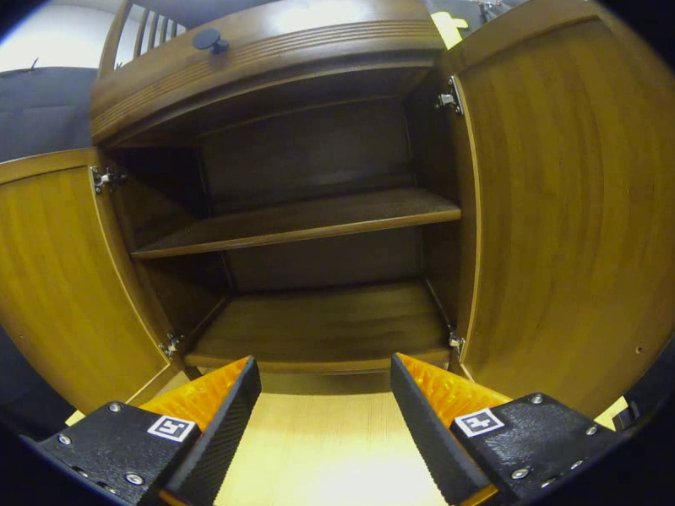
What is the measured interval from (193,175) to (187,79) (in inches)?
14.93

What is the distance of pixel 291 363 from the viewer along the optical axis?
45.6 centimetres

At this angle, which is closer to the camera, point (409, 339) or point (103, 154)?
point (103, 154)

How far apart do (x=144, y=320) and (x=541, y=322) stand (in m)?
0.571

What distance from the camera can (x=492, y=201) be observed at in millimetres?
251

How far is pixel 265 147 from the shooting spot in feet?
1.929

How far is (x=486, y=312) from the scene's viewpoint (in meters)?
0.299

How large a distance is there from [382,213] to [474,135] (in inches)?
6.81

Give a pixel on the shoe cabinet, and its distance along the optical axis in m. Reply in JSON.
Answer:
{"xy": [285, 184], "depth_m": 0.622}

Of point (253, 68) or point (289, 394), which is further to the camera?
point (289, 394)

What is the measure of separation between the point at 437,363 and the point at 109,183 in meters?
0.662

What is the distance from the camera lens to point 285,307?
65.8cm

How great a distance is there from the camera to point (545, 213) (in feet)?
0.542

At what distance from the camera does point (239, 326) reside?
59.3cm

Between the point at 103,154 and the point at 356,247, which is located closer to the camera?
the point at 103,154

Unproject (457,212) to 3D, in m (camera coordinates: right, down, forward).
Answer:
(0.158, -0.058, 0.327)

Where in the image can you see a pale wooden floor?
[328,454]

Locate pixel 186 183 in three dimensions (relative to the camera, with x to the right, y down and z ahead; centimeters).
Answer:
(-36.1, -18.5, 55.5)

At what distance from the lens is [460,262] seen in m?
0.370
